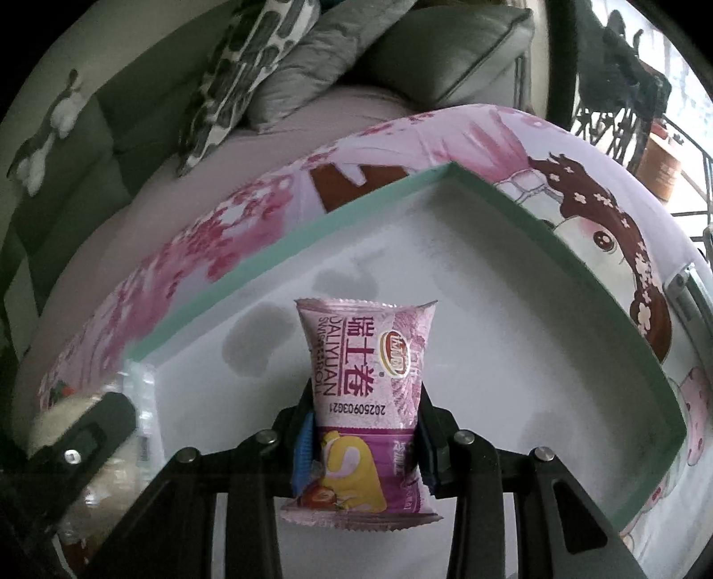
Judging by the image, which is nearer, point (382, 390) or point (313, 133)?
point (382, 390)

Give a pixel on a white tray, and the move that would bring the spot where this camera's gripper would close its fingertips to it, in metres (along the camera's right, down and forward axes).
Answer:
(512, 339), offset (0.077, -0.023, -0.003)

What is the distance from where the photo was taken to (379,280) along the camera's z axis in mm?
163

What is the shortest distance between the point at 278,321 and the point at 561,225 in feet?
0.682

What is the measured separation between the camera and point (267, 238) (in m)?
0.211

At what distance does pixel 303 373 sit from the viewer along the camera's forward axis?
0.482ft

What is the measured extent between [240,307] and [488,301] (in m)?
0.157

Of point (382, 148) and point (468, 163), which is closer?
point (468, 163)

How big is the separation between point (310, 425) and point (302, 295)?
0.328 feet

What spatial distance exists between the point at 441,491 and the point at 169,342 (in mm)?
193

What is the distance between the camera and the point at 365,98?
0.331 meters

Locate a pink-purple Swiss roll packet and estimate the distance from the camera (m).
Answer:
[366,391], 0.089 m

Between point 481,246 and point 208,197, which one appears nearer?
point 481,246

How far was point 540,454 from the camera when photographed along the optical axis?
0.062 meters

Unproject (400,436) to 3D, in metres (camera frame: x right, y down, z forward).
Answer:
(0.013, 0.040, 0.082)

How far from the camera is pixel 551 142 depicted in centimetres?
20.1

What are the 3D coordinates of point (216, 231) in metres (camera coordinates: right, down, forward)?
(-0.148, -0.084, 0.243)

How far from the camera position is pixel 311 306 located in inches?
4.27

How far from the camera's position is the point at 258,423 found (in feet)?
0.452
